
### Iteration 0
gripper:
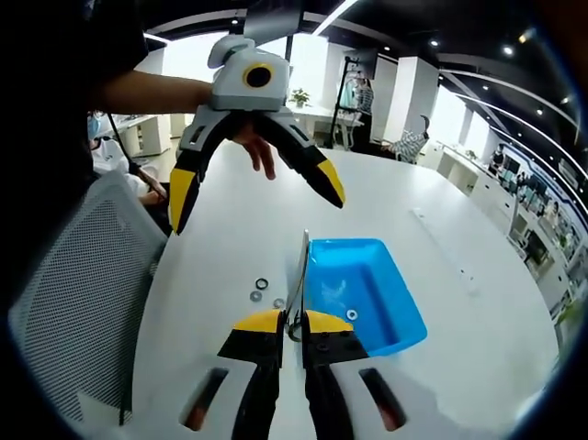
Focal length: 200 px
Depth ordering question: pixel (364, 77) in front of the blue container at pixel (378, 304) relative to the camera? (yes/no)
no

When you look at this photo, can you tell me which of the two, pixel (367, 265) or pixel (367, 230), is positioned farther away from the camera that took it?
pixel (367, 230)


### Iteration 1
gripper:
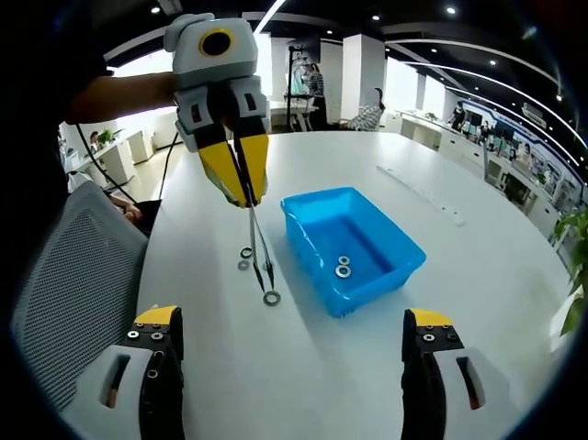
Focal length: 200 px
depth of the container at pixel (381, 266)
approximately 23.5 centimetres

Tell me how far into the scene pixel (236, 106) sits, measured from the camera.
approximately 13.0 centimetres

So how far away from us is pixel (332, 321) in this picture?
approximately 18.1 centimetres

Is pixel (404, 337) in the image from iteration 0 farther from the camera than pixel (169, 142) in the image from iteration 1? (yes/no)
no

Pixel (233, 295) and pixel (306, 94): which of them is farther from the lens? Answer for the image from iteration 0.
pixel (306, 94)

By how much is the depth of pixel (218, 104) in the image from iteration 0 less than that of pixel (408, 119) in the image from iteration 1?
224.8 centimetres

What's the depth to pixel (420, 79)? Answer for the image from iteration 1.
approximately 336.8 centimetres

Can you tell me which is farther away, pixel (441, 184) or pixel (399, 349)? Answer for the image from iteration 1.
pixel (441, 184)

